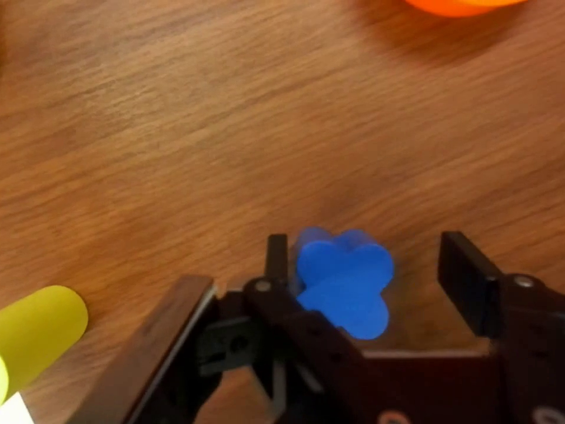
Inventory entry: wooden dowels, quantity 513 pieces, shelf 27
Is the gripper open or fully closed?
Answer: Open
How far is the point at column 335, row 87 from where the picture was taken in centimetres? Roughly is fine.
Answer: I'd say 19 centimeters.
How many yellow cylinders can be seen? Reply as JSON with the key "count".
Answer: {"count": 1}
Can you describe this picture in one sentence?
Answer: A robot gripper is positioned around a blue flower-shaped object on a wood-grain surface, with a yellow cylinder at the left and part of an orange object at the top.
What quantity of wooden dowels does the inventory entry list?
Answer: The entry lists 513 pieces.
